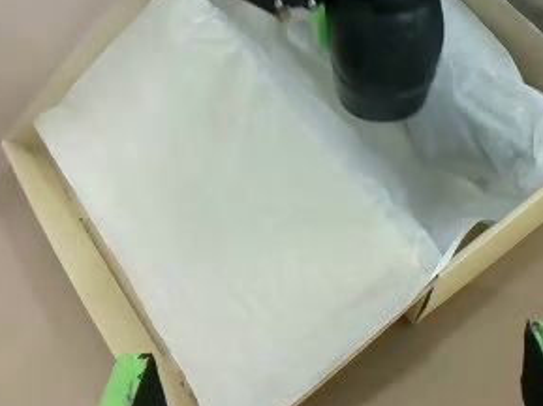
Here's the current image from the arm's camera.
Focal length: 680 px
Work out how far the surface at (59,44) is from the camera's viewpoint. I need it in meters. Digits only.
0.678

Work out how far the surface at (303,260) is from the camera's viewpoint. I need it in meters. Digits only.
0.463

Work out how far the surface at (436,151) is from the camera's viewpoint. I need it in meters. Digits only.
0.571

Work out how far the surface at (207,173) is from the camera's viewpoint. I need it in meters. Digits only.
0.510

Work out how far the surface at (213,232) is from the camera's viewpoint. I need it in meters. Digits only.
0.505

